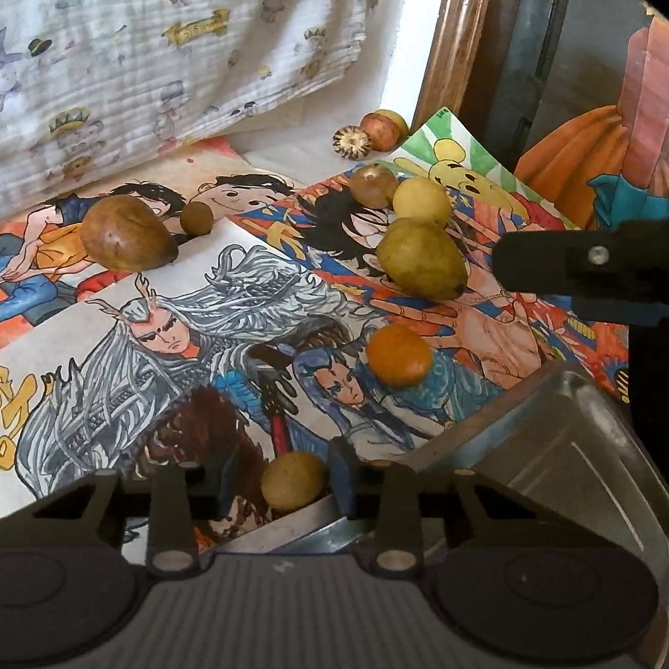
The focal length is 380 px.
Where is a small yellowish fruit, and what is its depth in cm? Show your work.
Pixel: (293, 480)
Edges: (282, 455), (306, 506)
Size in pixels = √((306 - 282)² + (506 - 455)²) = 56 px
Real size ≈ 2.3 cm
Depth = focal length × real size / size in pixels = 380 × 2.3 / 56 = 15.6 cm
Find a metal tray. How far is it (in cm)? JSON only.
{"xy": [555, 453], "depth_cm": 18.6}
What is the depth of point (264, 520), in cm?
14.7
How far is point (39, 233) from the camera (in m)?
0.261
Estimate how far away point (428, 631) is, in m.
0.042
